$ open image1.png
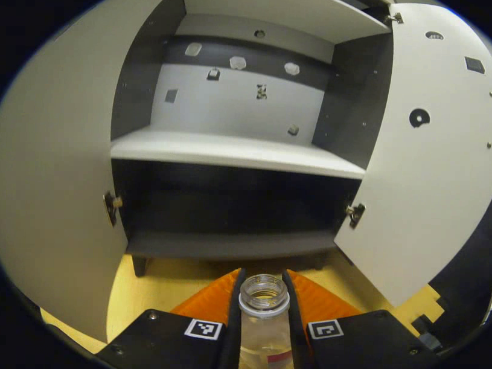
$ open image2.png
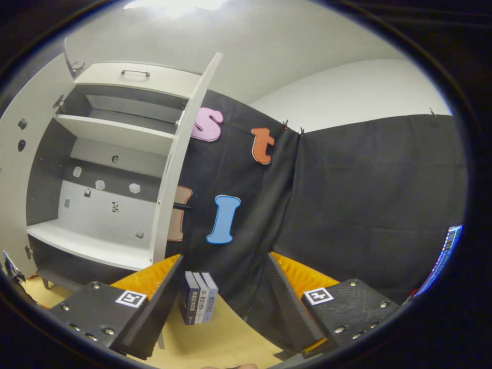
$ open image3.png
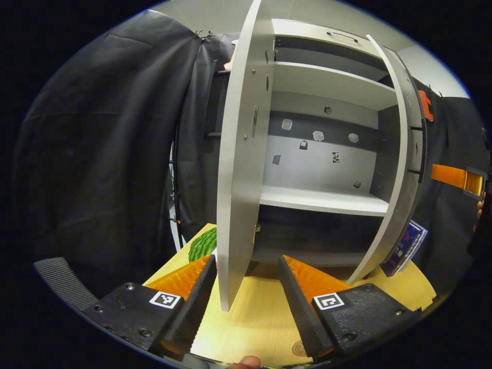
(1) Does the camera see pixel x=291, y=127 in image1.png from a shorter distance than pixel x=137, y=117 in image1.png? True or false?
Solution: false
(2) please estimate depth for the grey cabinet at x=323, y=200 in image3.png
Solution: 40.8 centimeters
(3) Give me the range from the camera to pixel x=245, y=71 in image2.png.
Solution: 136.0 centimeters
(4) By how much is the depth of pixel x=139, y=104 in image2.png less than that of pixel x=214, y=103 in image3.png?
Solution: 21.7 centimeters
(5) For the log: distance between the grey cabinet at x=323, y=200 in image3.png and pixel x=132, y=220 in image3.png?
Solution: 68.6 centimeters
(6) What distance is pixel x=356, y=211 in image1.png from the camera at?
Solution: 31.2 centimeters
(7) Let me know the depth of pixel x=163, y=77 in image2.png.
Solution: 40.8 centimeters
